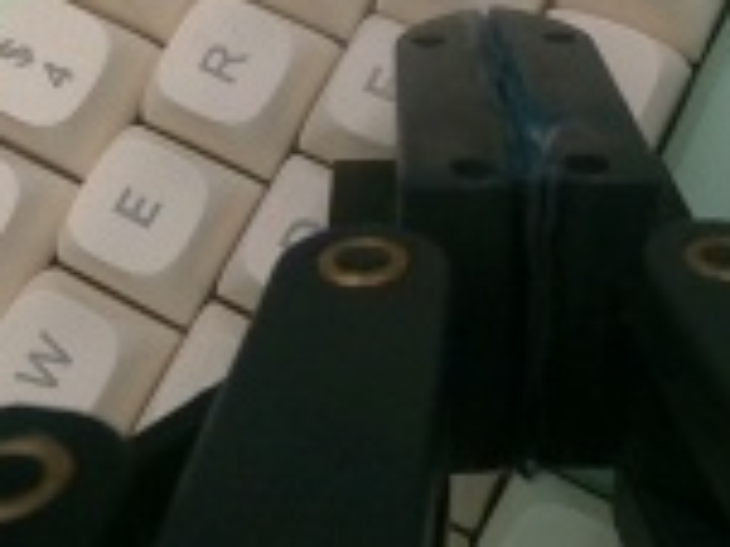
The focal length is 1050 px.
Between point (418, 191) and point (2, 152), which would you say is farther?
point (2, 152)

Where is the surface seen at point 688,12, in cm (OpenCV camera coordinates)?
(3.5, -2.8, 11.0)

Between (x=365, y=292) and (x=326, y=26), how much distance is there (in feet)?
0.180

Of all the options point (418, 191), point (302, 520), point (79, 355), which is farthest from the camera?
point (79, 355)

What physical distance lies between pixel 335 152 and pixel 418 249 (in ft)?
0.123

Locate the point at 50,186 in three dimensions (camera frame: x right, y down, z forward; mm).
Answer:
(-35, -10, 119)

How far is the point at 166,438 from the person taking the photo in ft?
0.243

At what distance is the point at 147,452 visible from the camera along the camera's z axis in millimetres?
72

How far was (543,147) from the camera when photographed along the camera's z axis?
8.5 cm

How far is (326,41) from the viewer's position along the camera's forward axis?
0.120 m

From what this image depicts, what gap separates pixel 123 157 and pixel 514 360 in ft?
0.173

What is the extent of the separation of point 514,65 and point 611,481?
39 mm

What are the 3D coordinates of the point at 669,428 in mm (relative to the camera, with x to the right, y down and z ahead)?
(23, 11, 78)

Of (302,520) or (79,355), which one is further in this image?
(79,355)

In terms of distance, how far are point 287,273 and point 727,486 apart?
1.31 inches

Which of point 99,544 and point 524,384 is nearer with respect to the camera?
point 99,544

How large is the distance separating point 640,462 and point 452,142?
1.18 inches

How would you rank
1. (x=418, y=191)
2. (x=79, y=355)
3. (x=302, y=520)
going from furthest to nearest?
(x=79, y=355) → (x=418, y=191) → (x=302, y=520)

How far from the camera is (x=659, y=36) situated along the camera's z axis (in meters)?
0.111

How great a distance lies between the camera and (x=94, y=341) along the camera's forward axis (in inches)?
4.44

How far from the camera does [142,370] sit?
113 millimetres

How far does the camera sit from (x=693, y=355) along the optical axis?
0.069 meters

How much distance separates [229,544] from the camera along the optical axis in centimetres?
5.6
